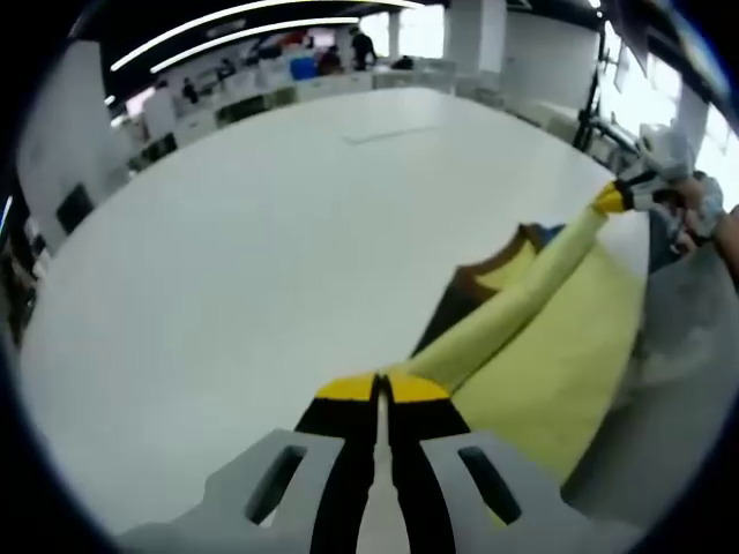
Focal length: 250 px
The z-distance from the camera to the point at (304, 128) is 53 centimeters.
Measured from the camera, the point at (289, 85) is 164 centimeters away.
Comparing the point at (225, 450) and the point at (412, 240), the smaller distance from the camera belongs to the point at (225, 450).
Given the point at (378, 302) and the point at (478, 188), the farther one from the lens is the point at (478, 188).
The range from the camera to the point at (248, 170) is 39 centimeters.
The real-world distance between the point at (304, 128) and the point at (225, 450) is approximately 65 centimeters.
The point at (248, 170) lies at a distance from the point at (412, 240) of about 35 centimeters.
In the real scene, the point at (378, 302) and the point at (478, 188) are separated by 24 centimeters, point to point.
